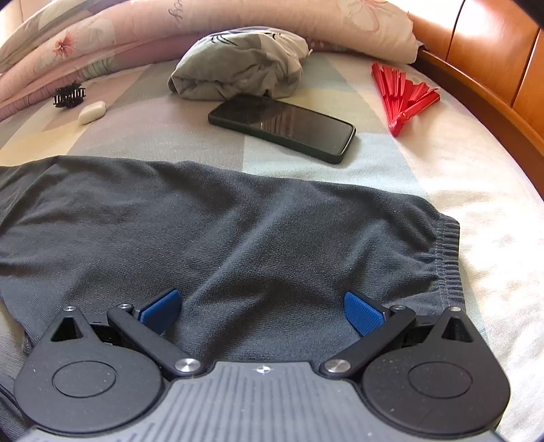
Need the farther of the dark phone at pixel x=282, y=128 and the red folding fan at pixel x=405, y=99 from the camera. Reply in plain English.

Probably the red folding fan.

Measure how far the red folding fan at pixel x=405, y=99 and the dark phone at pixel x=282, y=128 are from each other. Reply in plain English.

roughly 22.6cm

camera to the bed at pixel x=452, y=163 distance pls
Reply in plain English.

Estimated at 23.6cm.

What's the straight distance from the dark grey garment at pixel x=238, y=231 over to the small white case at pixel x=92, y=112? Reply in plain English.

Close to 33.2cm.

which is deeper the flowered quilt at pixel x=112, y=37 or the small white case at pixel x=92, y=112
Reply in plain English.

The flowered quilt, it's more distant.

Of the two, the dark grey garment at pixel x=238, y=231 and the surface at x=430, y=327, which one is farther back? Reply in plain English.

The dark grey garment at pixel x=238, y=231 is farther.

